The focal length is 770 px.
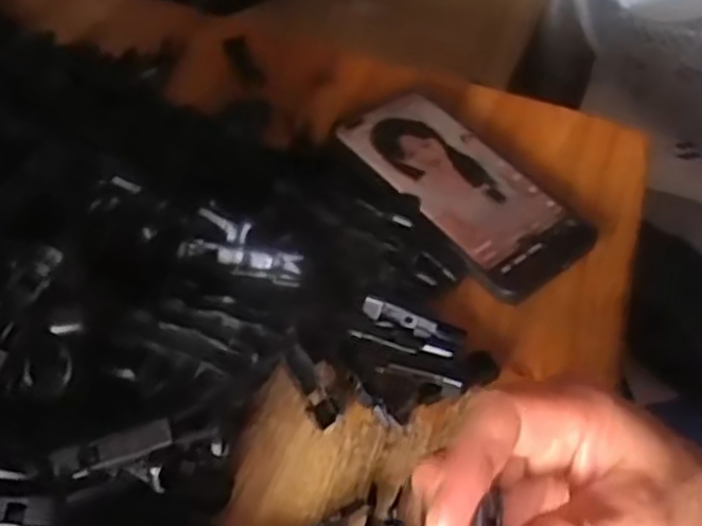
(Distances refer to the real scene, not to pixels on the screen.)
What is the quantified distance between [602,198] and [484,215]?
7.6 centimetres

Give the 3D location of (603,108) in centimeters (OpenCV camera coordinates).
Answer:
(30.7, -18.7, 89.1)

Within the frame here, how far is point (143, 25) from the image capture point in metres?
0.580

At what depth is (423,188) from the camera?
0.444m

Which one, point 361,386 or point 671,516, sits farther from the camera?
point 361,386

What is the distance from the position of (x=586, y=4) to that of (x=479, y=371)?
2.037 feet

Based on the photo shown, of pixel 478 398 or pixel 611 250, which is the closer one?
pixel 478 398

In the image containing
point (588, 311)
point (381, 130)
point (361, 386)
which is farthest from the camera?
point (381, 130)

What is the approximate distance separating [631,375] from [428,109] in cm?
32.9

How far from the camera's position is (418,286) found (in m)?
0.394

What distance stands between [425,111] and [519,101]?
73 mm

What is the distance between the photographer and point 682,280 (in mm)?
677

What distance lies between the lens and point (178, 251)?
1.163 feet

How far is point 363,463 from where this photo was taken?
0.349 meters

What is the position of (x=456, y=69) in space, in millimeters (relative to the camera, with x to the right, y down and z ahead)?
(155, -285, 1102)

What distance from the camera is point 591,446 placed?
247 millimetres

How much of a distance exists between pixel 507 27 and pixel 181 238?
83.8 centimetres

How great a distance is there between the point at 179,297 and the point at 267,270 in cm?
4.0

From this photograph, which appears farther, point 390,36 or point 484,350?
point 390,36

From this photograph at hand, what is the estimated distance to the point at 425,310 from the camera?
386mm

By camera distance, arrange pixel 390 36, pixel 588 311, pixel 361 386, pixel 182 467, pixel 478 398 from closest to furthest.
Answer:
pixel 478 398 → pixel 182 467 → pixel 361 386 → pixel 588 311 → pixel 390 36

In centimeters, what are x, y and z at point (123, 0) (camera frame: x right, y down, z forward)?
(-17.1, -20.0, 59.9)

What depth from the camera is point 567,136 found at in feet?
1.545
